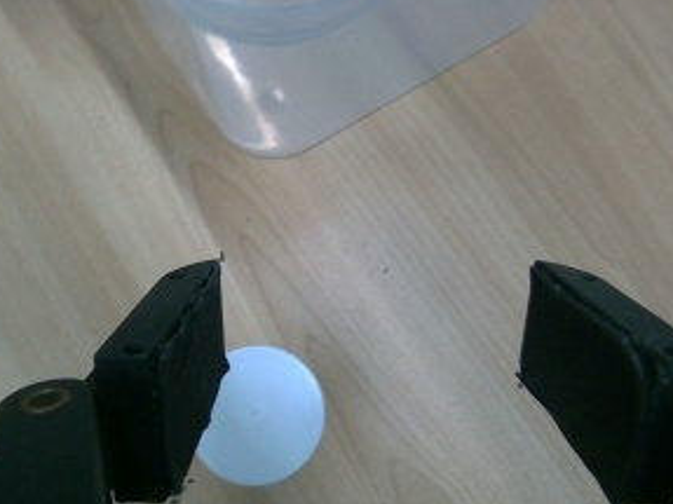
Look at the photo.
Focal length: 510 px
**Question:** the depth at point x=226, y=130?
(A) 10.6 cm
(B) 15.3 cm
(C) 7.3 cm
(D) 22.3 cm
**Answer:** D

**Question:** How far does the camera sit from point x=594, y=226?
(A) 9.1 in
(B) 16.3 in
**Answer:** A

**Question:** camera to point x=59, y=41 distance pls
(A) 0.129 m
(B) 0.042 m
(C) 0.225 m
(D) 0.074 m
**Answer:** C

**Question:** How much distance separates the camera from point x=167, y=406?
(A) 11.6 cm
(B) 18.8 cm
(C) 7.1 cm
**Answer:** C

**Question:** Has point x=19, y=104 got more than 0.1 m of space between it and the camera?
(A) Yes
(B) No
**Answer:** A

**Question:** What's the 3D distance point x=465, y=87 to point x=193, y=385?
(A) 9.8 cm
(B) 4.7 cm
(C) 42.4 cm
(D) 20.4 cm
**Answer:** D

